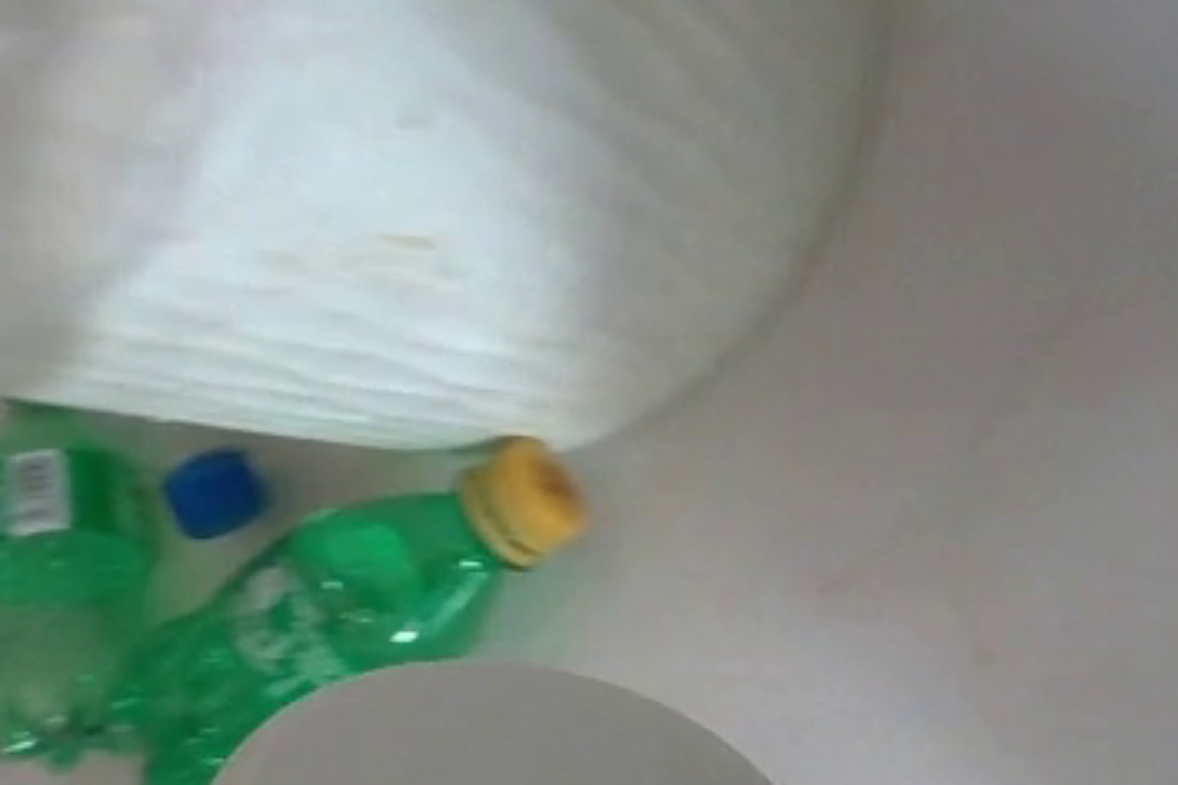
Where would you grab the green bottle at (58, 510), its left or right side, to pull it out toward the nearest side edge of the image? Left.
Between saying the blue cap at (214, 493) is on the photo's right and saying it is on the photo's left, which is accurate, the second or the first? The second.
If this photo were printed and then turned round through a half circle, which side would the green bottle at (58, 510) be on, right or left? Right.
